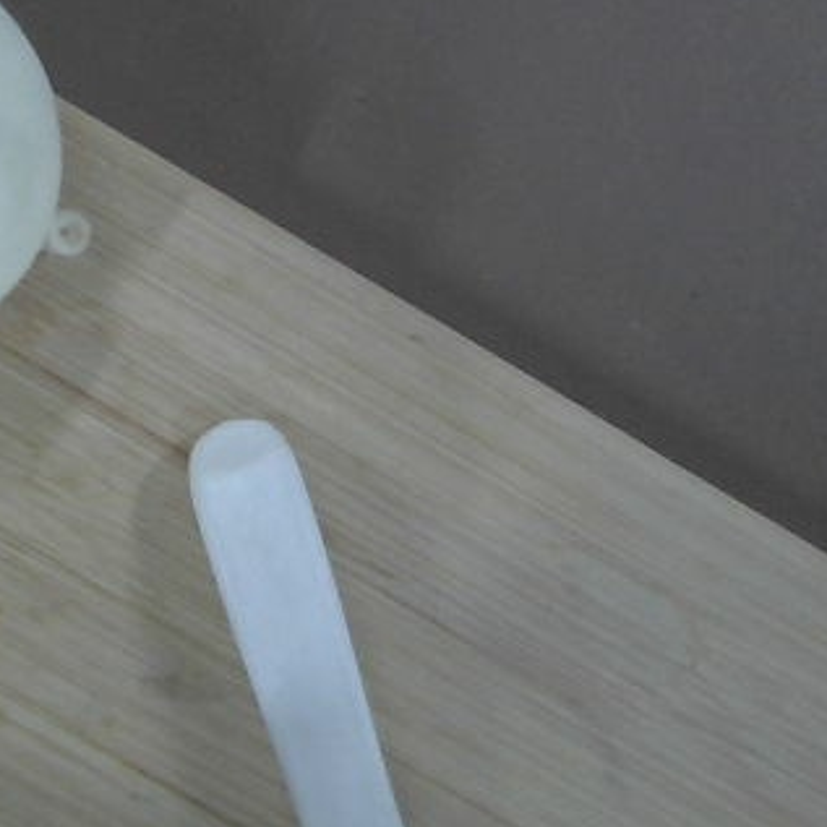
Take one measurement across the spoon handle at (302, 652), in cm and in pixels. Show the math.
True size ≈ 1.5 cm
Opposite edges: (249, 669), (349, 639)
Size in the image = sqrt((349 - 249)^2 + (669 - 639)^2) = 104 px
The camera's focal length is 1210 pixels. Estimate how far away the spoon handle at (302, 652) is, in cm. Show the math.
Depth = focal length * true size / size in the image = 1210 * 1.5 / 104 = 17.5 cm
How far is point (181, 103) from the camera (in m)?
0.203
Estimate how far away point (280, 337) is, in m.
0.191
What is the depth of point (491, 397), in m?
0.194
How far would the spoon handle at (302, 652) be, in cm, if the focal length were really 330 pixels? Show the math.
Depth = focal length * true size / size in the image = 330 * 1.5 / 104 = 4.8 cm
